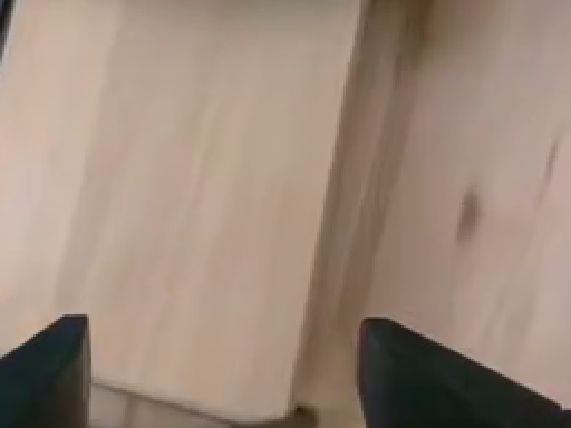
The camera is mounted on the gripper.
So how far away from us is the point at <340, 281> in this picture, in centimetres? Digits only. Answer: 35.7
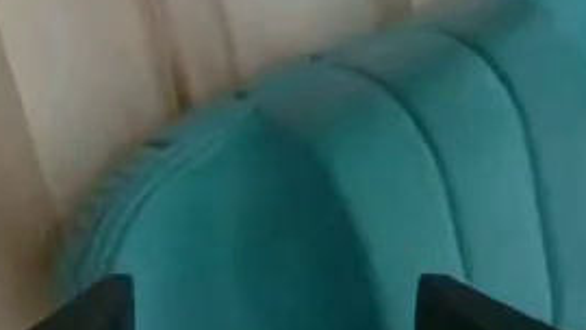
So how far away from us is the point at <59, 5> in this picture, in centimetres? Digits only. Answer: 15.0
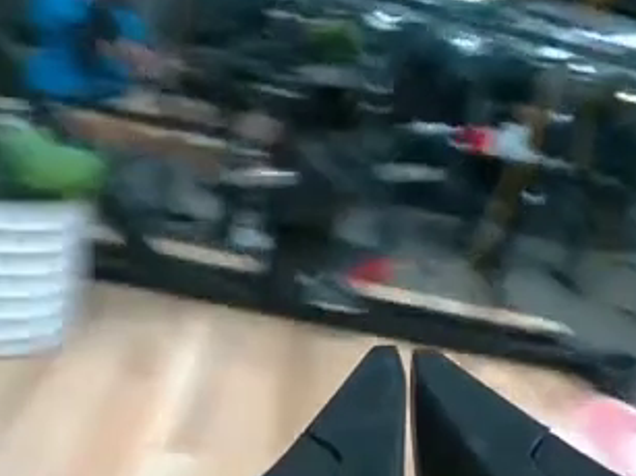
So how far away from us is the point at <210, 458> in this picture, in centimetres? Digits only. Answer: 46.3
